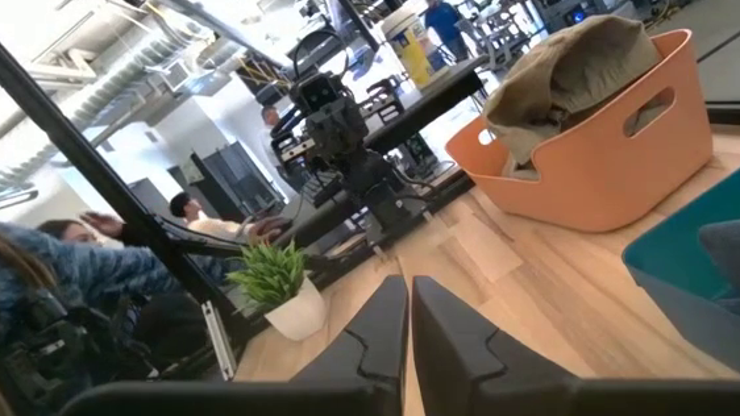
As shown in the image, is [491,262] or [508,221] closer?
[491,262]

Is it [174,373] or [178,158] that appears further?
[178,158]

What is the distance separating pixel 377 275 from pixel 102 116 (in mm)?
5048

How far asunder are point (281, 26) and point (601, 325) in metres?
5.266

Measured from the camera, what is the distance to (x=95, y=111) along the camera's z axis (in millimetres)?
4592

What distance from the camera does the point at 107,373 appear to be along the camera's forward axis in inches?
31.95

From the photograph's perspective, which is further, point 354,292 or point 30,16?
point 30,16

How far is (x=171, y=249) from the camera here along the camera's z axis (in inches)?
29.65

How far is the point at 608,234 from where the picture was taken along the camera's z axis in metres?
0.409

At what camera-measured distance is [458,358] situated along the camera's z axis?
0.066 meters

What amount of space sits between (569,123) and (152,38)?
4749 millimetres

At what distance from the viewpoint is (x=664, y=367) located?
26.3 cm

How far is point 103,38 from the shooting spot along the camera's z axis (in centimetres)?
417.0

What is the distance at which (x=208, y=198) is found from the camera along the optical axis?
5229 millimetres

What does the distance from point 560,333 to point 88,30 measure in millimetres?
4883

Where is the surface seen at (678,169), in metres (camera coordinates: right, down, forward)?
(0.284, -0.036, 0.391)

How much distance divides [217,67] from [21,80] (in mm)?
4637

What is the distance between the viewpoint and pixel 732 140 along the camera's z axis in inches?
16.39

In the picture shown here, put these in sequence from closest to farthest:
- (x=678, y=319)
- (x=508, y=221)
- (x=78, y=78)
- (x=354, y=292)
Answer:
(x=678, y=319) → (x=508, y=221) → (x=354, y=292) → (x=78, y=78)

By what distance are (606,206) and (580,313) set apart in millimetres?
107

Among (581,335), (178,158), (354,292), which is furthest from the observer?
(178,158)

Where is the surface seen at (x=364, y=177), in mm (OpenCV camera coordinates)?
(-10, -53, 743)

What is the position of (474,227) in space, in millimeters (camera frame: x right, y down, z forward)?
(151, 28, 617)
